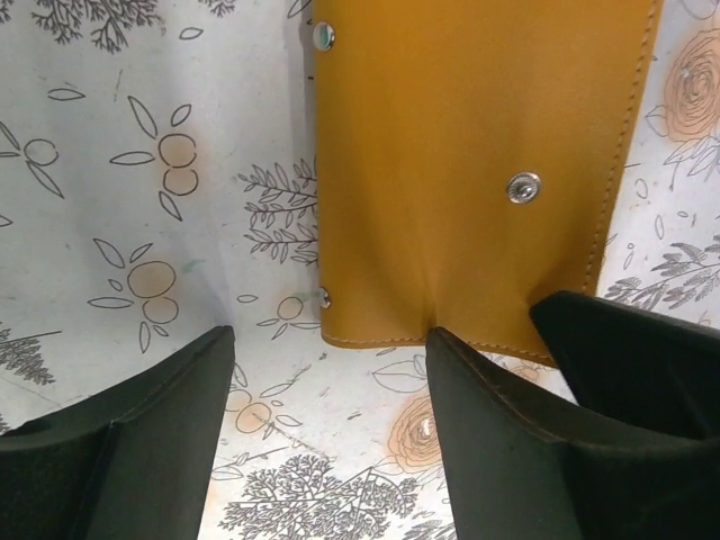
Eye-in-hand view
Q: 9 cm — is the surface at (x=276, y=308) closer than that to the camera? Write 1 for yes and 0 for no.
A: 0
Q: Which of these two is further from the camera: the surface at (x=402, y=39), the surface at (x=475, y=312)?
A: The surface at (x=475, y=312).
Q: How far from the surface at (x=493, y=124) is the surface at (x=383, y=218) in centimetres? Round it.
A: About 4 cm.
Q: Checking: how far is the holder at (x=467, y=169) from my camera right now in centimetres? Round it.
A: About 13 cm.
